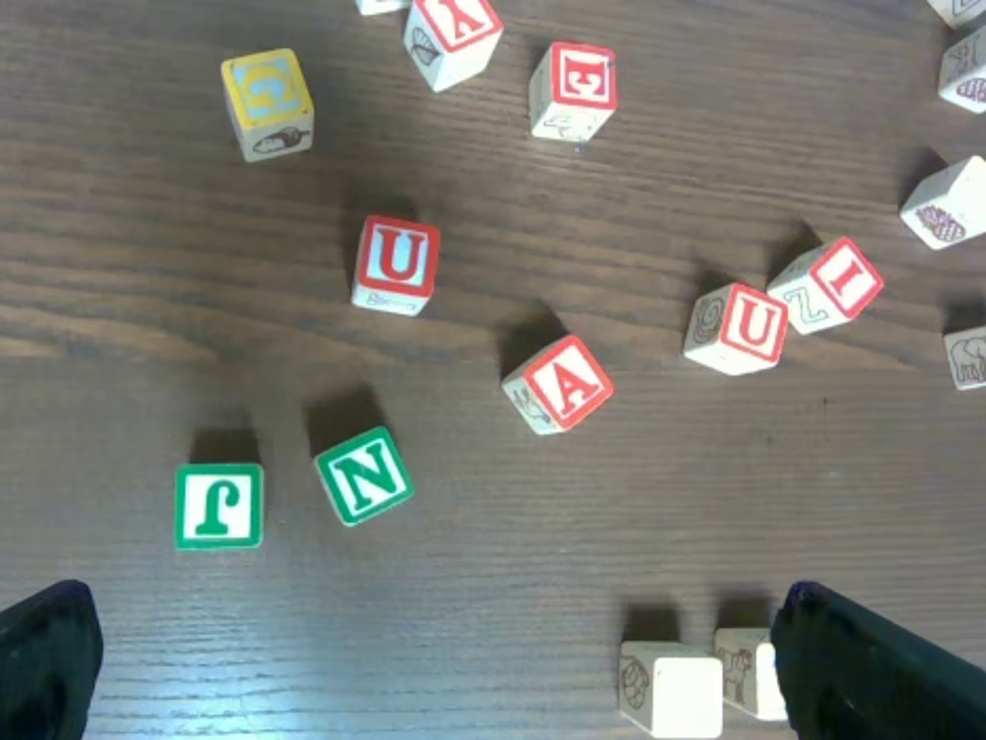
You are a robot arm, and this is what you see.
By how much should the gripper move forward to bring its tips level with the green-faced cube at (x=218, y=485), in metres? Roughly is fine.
0.13 metres
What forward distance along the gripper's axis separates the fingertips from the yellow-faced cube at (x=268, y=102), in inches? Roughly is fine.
9 inches
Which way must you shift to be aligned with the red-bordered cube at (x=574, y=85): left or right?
right
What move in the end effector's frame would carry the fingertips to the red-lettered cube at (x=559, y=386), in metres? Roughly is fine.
0.05 metres right, 0.05 metres down, 0.18 metres forward
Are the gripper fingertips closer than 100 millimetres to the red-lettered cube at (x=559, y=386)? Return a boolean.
false
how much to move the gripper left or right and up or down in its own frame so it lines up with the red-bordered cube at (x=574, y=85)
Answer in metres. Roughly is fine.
0.06 metres right, 0.06 metres up
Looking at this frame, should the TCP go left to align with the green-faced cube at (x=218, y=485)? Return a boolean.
true
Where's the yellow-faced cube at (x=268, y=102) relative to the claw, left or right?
left
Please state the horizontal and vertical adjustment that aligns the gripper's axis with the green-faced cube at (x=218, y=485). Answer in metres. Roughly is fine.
0.08 metres left, 0.07 metres down
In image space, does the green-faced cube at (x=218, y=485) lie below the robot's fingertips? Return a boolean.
false
